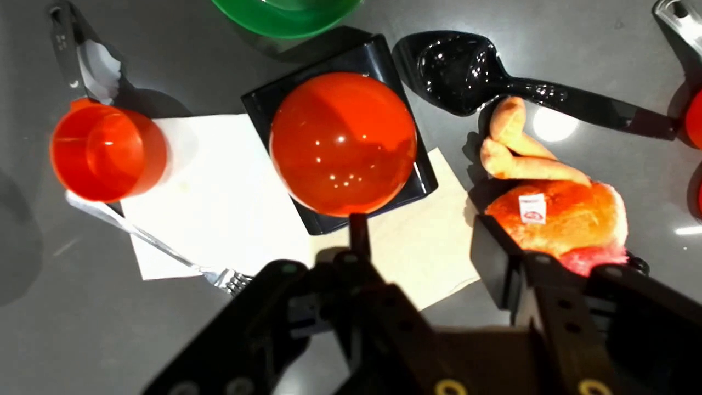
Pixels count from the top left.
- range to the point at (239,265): 376 mm
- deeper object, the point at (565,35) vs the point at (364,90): The point at (565,35)
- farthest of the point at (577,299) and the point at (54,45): The point at (54,45)
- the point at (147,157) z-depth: 304 mm
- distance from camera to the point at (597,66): 307 mm
